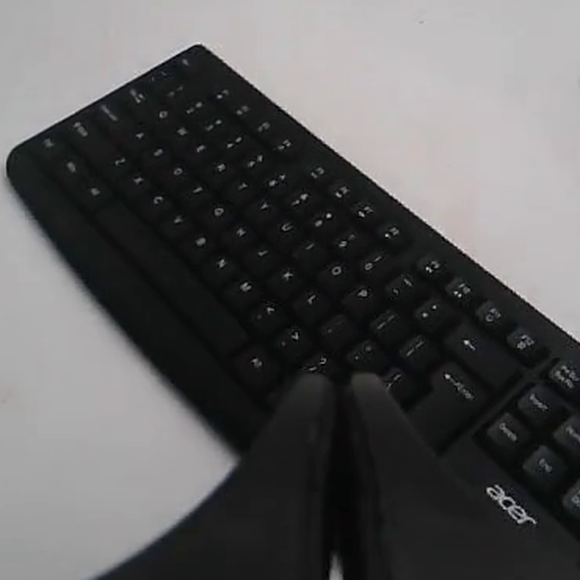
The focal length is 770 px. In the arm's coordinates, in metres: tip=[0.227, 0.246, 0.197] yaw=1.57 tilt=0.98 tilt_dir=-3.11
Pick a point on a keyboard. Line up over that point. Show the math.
Keyboard: at (240, 248)
Going straight down, the gripper lands: below the picture
Error right in the picture ≈ -0.049 m
Error up in the picture ≈ 0.185 m
Picture right, in the arm's axes = (cos(yaw), sin(yaw)) = (cos(1.57), sin(1.57)) = (0.001, 1.000)
Picture up, in the arm's axes = (-sin(yaw), cos(yaw)) = (-1.000, 0.001)
Move = error right * picture right + error up * picture up = -0.049 * (0.001, 1.000) + 0.185 * (-1.000, 0.001) = (-0.185, -0.049) m
Goal = tip + move = (0.227, 0.246) + (-0.185, -0.049) = (0.042, 0.197) m
Distance to move = sqrt((-0.185)^2 + (-0.049)^2) = 0.191 m
Lined up already (within 0.02 m)? 0.191 >= 0.02, so no
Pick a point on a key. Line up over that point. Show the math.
Key: at (456, 397)
Going straight down, the gripper lands: below the picture
Error right in the picture ≈ 0.050 m
Error up in the picture ≈ 0.101 m
Picture right, in the arm's axes = (cos(yaw), sin(yaw)) = (cos(1.57), sin(1.57)) = (0.001, 1.000)
Picture up, in the arm's axes = (-sin(yaw), cos(yaw)) = (-1.000, 0.001)
Move = error right * picture right + error up * picture up = 0.050 * (0.001, 1.000) + 0.101 * (-1.000, 0.001) = (-0.101, 0.050) m
Goal = tip + move = (0.227, 0.246) + (-0.101, 0.050) = (0.126, 0.296) m
Distance to move = sqrt((-0.101)^2 + 0.050^2) = 0.113 m
Lined up already (within 0.02 m)? 0.113 >= 0.02, so no
